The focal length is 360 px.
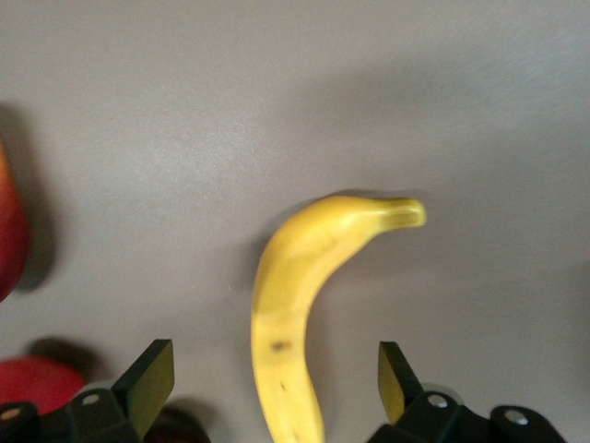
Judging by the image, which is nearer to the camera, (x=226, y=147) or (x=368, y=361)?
(x=226, y=147)

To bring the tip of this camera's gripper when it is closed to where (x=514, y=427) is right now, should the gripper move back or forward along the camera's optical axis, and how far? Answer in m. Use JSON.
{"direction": "back", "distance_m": 0.072}

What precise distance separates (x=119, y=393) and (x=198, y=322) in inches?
5.10

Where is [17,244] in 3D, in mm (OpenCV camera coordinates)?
(-166, 11, 210)

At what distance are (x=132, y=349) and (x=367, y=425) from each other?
176 mm

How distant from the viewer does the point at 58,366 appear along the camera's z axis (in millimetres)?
234

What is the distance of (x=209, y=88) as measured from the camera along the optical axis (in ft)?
0.675

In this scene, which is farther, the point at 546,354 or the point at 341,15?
the point at 546,354

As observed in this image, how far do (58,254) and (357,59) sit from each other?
0.225 meters

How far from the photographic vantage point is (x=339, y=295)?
23.3 cm

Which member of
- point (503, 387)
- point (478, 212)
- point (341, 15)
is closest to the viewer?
point (341, 15)

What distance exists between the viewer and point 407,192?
215mm

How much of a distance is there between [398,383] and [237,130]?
158 mm

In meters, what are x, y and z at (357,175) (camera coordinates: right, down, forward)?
(0.035, -0.030, 0.214)

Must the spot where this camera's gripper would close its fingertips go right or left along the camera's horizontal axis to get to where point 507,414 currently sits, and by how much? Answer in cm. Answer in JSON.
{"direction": "right", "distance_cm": 6.8}

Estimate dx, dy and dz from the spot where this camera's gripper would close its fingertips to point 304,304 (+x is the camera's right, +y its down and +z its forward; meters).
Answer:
(0.014, -0.019, 0.034)

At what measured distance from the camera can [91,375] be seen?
0.256 metres

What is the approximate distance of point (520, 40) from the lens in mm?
192

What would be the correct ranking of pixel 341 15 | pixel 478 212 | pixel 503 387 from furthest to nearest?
pixel 503 387 → pixel 478 212 → pixel 341 15

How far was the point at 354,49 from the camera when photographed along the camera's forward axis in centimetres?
19.7

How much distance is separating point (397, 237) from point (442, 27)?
0.120 metres

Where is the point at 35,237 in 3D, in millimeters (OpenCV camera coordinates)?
(-173, 8, 233)

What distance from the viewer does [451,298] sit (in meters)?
0.229

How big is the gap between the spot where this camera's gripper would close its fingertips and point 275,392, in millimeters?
58

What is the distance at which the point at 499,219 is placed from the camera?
0.215 meters

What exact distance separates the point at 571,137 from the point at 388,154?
4.07 inches

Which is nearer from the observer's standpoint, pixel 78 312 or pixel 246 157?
pixel 246 157
